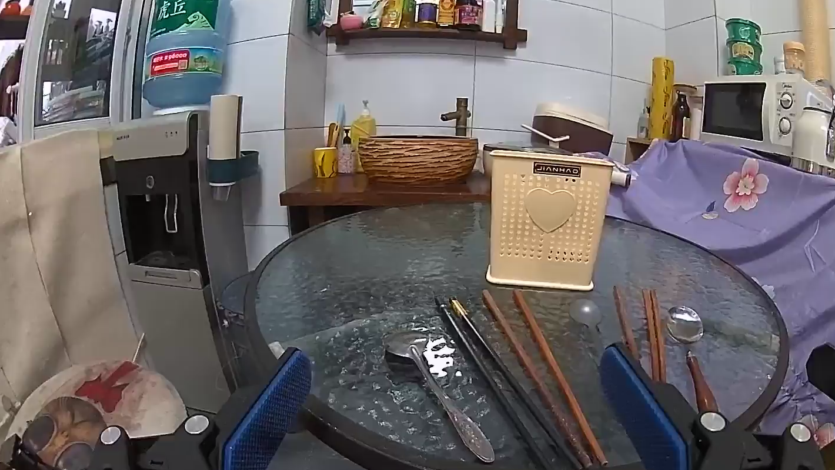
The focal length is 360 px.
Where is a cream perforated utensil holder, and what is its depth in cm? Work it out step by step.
Location: (550, 202)
Edges: (491, 216), (602, 224)
Span in pixels = sqrt((602 - 491)**2 + (224 - 216)**2) = 111 px
Actual span ~ 13.1 cm
Depth = focal length * actual span / span in pixels = 360 * 13.1 / 111 = 42.5 cm
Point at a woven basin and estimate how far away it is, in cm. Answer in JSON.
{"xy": [426, 160], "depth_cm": 99.6}
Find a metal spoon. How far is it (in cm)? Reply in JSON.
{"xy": [684, 325], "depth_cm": 30.8}
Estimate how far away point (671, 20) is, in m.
1.206
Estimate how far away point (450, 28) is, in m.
1.185
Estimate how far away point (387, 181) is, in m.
1.051
